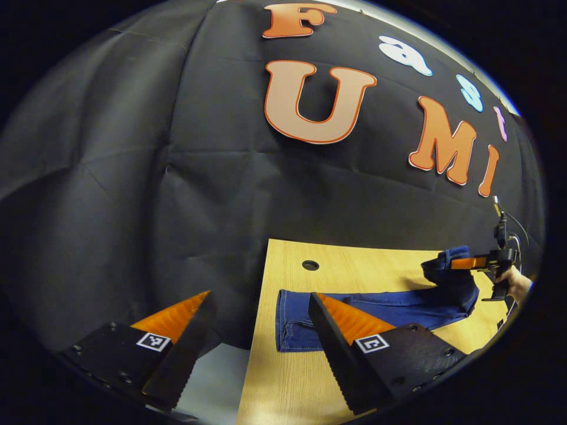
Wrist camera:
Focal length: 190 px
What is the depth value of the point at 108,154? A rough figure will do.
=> Its depth is about 27 cm.
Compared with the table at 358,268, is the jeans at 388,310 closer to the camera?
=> Yes.
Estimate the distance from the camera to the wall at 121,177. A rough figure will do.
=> The camera is 32 cm from the wall at 121,177.
